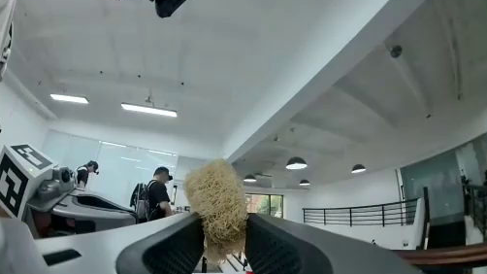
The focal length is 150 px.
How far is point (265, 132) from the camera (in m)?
1.92
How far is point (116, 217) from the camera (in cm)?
13.9
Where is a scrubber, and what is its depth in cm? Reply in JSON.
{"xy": [217, 204], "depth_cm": 7.9}
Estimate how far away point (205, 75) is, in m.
2.93
